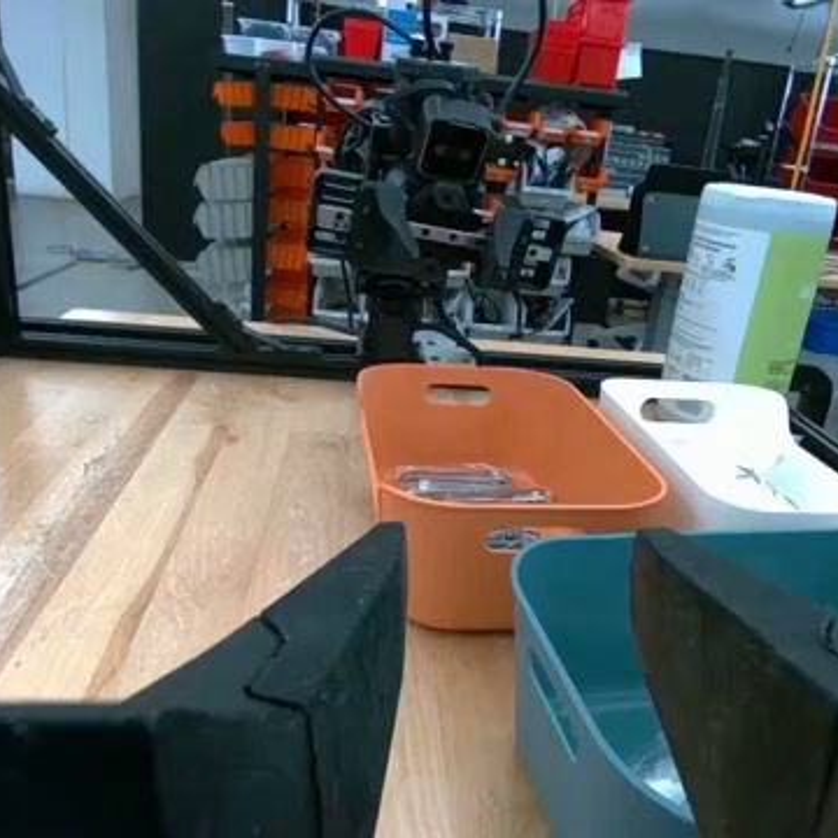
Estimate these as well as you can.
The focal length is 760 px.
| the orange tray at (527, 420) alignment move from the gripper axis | right 5.0 cm / down 13.3 cm |
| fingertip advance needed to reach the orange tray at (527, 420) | 41.1 cm |
